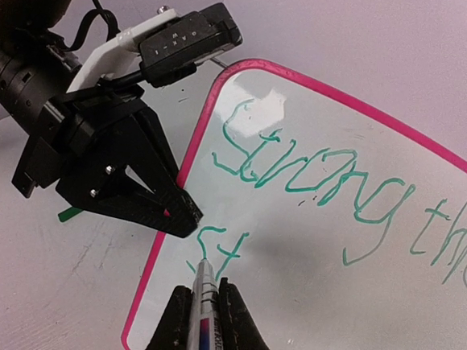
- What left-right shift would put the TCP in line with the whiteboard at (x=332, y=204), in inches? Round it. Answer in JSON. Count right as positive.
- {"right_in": 3}
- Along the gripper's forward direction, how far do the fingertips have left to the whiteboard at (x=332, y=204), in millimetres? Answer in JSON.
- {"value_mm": 55}
